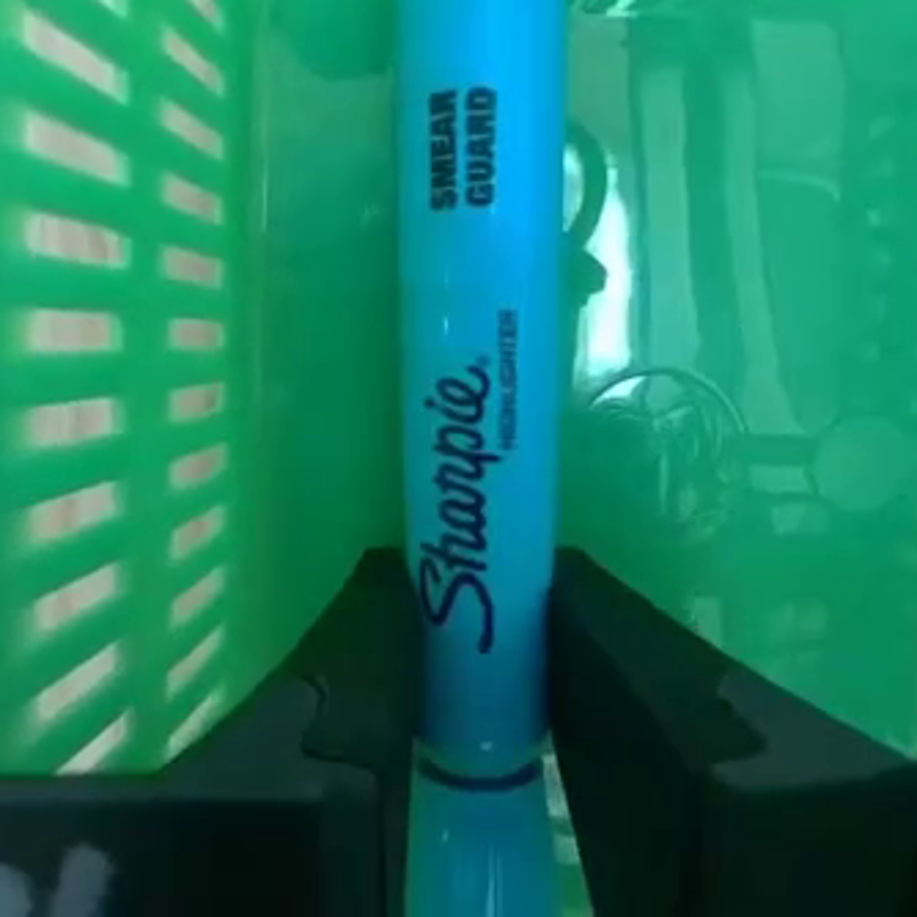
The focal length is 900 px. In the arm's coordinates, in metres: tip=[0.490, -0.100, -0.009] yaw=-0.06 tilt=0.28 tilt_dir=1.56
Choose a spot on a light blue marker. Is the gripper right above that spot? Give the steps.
Light blue marker: at (487, 341)
Where the gripper would land: (474, 577)
Error right in the picture ≈ -0.001 m
Error up in the picture ≈ 0.028 m
Picture right, in the arm's axes = (cos(yaw), sin(yaw)) = (cos(-0.06), sin(-0.06)) = (0.998, -0.060)
Picture up, in the arm's axes = (-sin(yaw), cos(yaw)) = (0.060, 0.998)
Move = error right × picture right + error up × picture up = -0.001 × (0.998, -0.060) + 0.028 × (0.060, 0.998) = (0.001, 0.028) m
New position = tip + move = (0.490, -0.100) + (0.001, 0.028) = (0.491, -0.072) m
Length of the move = √(0.001² + 0.028²) = 0.028 m
Lined up (within 0.02 m)? 0.028 ≥ 0.02, so no
